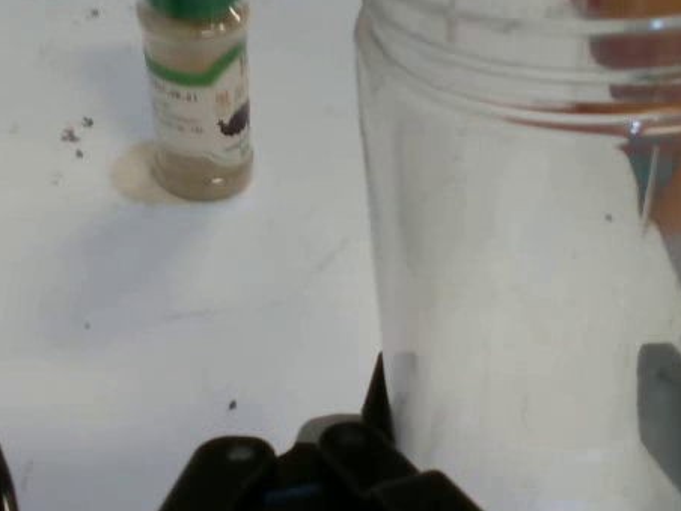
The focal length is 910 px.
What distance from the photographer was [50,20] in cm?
43.0

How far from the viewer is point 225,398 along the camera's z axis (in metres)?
0.287

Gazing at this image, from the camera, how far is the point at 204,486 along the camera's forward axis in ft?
0.411

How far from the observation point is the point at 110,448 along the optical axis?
0.274 meters

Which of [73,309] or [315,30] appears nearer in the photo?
[73,309]

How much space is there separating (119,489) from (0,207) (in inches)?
5.15

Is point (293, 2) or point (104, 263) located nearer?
point (104, 263)

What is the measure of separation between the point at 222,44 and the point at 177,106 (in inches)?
1.17

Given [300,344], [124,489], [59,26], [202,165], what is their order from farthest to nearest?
[59,26] > [202,165] > [300,344] > [124,489]

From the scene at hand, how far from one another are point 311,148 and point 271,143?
16 mm

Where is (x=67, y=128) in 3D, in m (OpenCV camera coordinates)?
(-0.112, -0.052, 0.376)

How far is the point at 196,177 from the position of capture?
0.342m

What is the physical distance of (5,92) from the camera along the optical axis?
0.390 meters

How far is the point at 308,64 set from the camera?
415 millimetres

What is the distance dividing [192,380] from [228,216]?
7.6cm

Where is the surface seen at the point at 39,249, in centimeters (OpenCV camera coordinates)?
(-10.7, -0.2, 32.8)

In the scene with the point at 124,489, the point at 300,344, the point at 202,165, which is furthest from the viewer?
the point at 202,165

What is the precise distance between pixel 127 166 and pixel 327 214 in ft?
0.272

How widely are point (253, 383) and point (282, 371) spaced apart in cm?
1.0

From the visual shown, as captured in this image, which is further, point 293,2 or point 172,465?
point 293,2

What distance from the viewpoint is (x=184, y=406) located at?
0.933 ft

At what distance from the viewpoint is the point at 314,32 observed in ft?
1.423

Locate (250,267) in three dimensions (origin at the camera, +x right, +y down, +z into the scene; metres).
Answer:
(-0.032, 0.004, 0.326)
